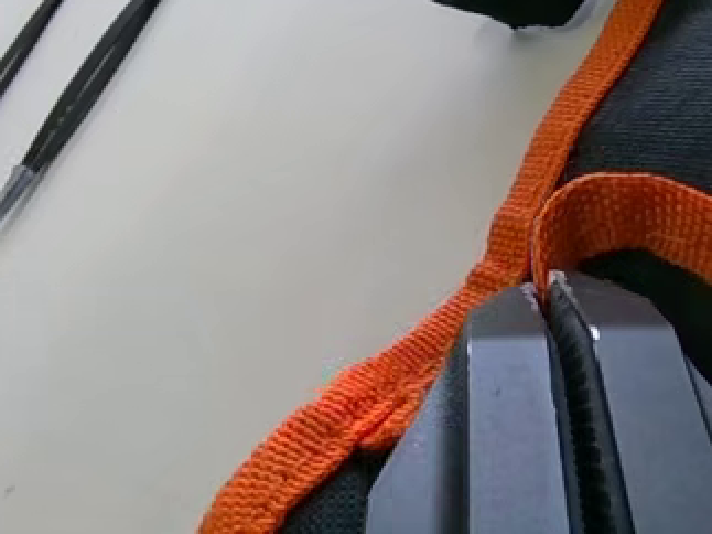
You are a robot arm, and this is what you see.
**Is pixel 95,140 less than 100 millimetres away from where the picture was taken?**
No

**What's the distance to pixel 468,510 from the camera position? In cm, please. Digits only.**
6.1

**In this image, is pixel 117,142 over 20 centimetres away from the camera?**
Yes

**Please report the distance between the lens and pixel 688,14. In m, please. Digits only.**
0.134

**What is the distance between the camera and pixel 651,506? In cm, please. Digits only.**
6.1

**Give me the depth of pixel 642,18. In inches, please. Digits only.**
5.6

